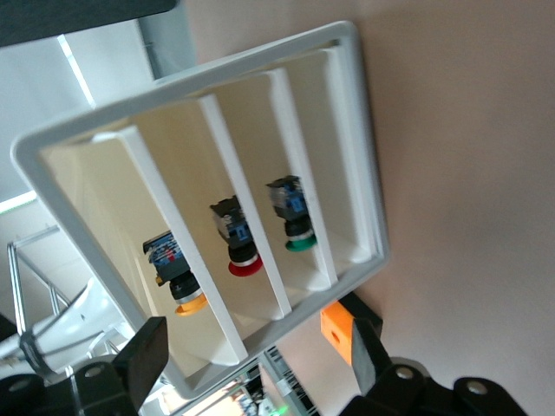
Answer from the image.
Operator: From the viewpoint of this shot, is pixel (x=433, y=283) under 600 millimeters away? Format: JSON
Robot: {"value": true}
Operator: Pick the farther one: pixel (x=144, y=156) or pixel (x=492, y=322). Format: JSON
Robot: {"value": "pixel (x=492, y=322)"}
Operator: How far does the camera sit from pixel (x=439, y=145)? Measure in millimeters. A rough figure will do. Format: JSON
Robot: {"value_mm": 293}
Operator: Has pixel (x=522, y=107) got more than 400 millimeters of space between it and the camera? Format: JSON
Robot: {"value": false}
Operator: Is the distance from the camera to pixel (x=276, y=278) greater than the distance to pixel (x=319, y=282)? Format: JSON
Robot: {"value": false}
Operator: How far does pixel (x=319, y=282) sit from pixel (x=433, y=283)? Measure in millimeters. A rough figure will do. Format: JSON
Robot: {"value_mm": 128}
